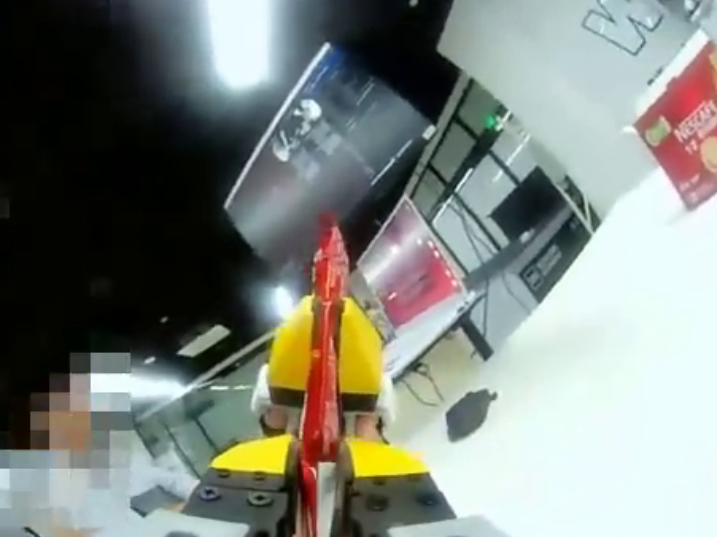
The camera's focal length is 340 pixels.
**Can you measure the spot at x=169, y=364 to the spot at x=423, y=355? Report lengths in mm. No need to be exact. Number only.**
5068

**depth of the spot at x=169, y=364 relative to the spot at x=512, y=64, how much more
Report lengths in mm. No need to be exact. Number only.**
2291

**I'd like to know how much farther the spot at x=290, y=420 is than the spot at x=207, y=507 from where the camera is. Report lengths in mm. No need to be exact. Number only.**
115

